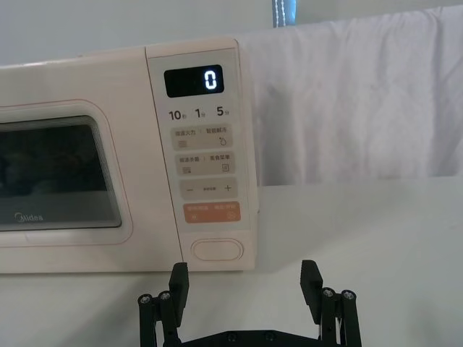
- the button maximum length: 0.058 m.
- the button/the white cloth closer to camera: The button.
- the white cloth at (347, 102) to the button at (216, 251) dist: 0.447 m.
